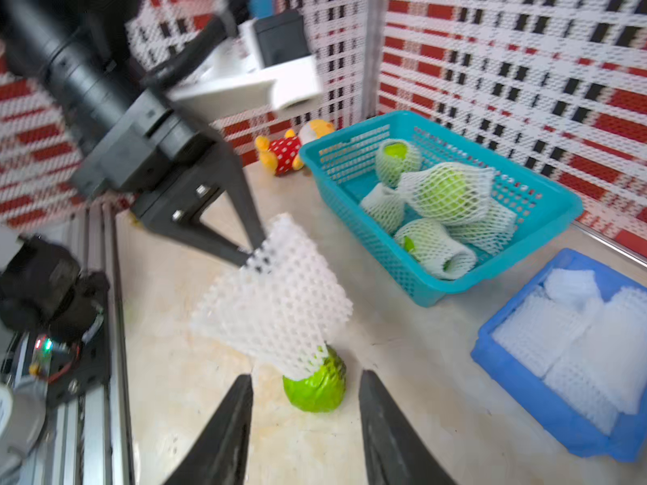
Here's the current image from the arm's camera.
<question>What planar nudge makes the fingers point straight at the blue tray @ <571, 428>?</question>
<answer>right by 25.1 cm; down by 17.3 cm</answer>
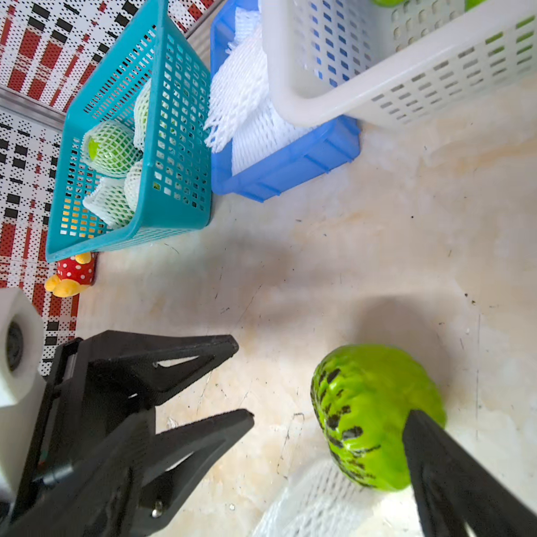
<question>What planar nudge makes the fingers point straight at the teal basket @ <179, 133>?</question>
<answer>left by 10.5 cm; up by 6.0 cm</answer>
